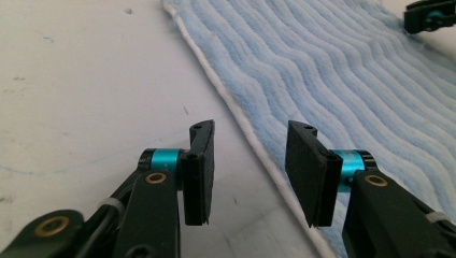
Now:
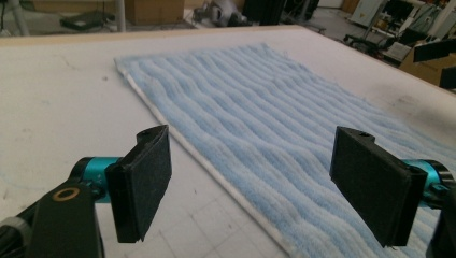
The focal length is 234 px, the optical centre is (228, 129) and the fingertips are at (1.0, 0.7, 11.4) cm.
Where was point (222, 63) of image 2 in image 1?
[298, 11]
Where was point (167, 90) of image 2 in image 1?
[230, 51]
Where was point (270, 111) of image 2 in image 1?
[361, 93]
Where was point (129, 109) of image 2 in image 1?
[172, 65]
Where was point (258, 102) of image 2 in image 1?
[346, 77]
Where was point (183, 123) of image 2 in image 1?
[253, 102]
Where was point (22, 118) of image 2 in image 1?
[16, 60]
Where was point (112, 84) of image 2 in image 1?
[141, 21]
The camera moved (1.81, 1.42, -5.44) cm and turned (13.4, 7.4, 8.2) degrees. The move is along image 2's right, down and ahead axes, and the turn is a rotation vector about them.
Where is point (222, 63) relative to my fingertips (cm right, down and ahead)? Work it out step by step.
In image 1: (298, 11)
Lens distortion: too large to triangulate
Depth by eye ≈ 32.2 cm
Right of the camera = (x − centre x) × depth / focal length = (222 − 228) × 32.2 / 234 = -0.8 cm
Down from the camera = (y − centre y) × depth / focal length = (63 − 129) × 32.2 / 234 = -9.1 cm
Offset = (right, down, depth) − fingertips = (-0.8, -9.1, 32.2) − (1.0, 0.7, 11.4) = (-1.8, -9.8, 20.8) cm
Would the fingertips close on that exact spot? no
